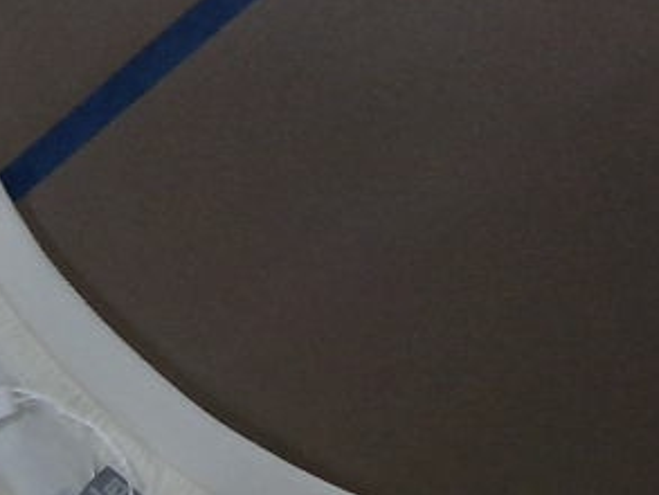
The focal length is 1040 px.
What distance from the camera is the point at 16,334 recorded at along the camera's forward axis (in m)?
0.285

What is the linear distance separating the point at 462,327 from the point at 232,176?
0.236 ft

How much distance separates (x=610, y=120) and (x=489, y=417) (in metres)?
0.077

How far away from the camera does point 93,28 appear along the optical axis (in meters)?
0.289

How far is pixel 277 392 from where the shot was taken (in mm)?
266

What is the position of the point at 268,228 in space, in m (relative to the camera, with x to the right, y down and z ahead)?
(-0.016, -0.005, 0.271)

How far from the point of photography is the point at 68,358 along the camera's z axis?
28.0 centimetres

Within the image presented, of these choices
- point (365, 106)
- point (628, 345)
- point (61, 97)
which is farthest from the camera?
point (61, 97)

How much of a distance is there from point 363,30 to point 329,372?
87mm

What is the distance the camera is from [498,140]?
257mm

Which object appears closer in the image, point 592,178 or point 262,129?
point 592,178

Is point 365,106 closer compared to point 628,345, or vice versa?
point 628,345

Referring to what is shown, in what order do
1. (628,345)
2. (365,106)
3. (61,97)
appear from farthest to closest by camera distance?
1. (61,97)
2. (365,106)
3. (628,345)

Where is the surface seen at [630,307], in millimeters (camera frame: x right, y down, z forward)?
(71, 14, 246)

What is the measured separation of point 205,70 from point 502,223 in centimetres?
8.9

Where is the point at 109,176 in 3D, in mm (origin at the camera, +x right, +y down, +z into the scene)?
(-60, -19, 284)

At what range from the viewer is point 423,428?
25.6 cm

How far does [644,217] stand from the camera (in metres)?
0.246

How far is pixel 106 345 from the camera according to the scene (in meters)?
0.277

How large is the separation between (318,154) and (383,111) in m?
0.020

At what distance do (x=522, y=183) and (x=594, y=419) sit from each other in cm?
5.9

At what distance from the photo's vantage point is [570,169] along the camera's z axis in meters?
0.252

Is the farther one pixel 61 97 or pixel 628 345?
pixel 61 97
